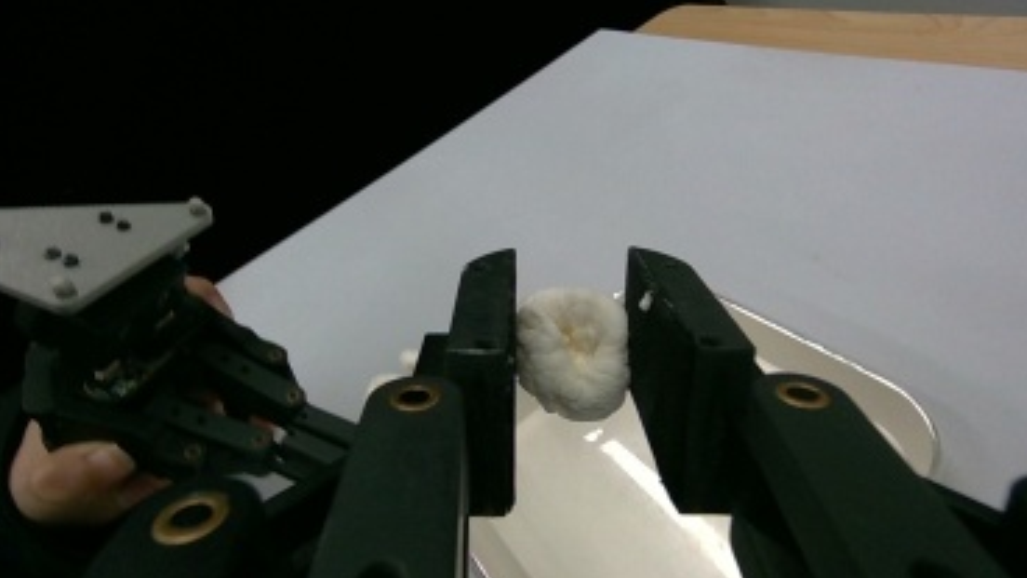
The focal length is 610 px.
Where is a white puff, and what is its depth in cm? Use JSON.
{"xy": [573, 322], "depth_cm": 9.5}
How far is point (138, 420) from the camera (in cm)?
20.7
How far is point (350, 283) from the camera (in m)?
0.445
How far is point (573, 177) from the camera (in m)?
0.435
